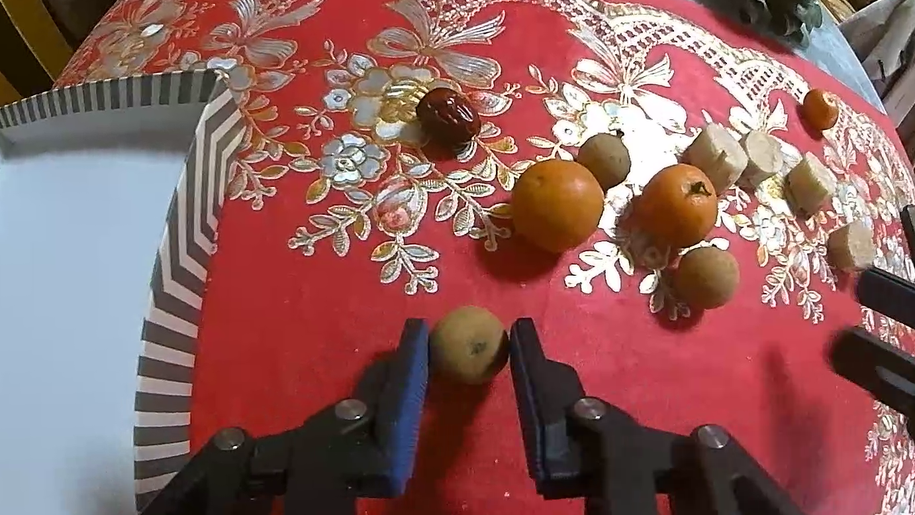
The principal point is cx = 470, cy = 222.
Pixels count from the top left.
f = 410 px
What are the coordinates, in centimetres, of the small tan longan in a camera-centered frame with axes x right, y down, z forward?
Answer: (0.1, 3.4, 11.3)
